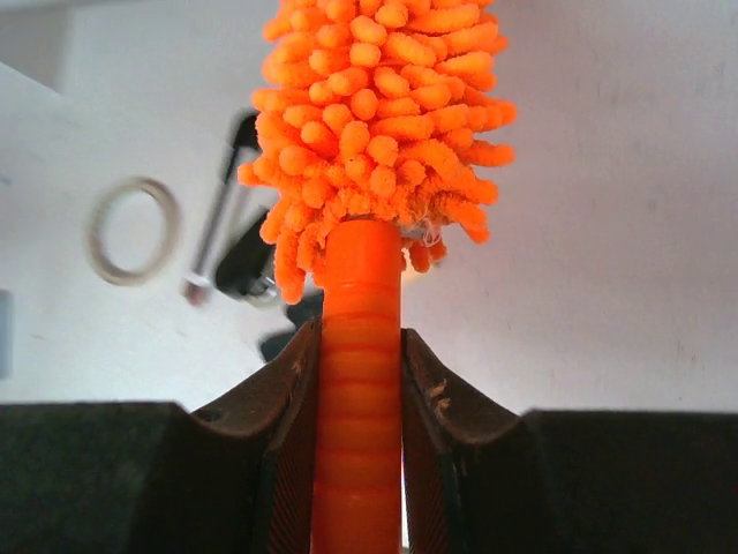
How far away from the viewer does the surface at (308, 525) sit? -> 103 mm
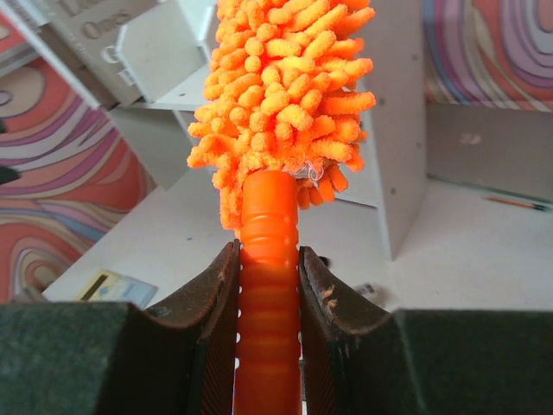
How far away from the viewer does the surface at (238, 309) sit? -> 115 mm
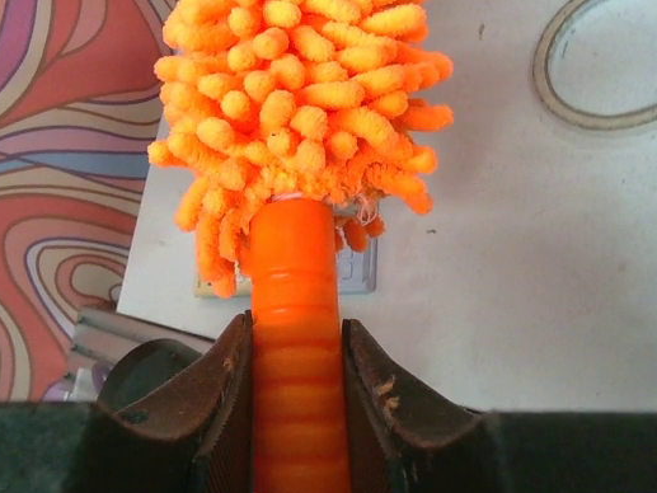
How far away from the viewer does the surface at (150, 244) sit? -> 479 mm
